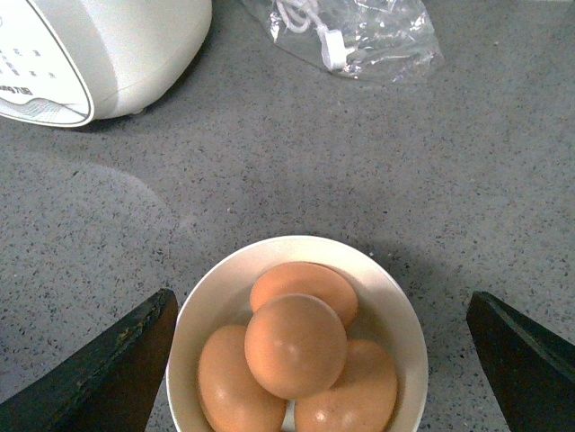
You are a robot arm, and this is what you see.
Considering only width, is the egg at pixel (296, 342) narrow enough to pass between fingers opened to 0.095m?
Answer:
Yes.
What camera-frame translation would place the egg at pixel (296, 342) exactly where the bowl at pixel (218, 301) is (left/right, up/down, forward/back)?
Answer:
Left by 0.040m, up by 0.002m, forward by 0.058m.
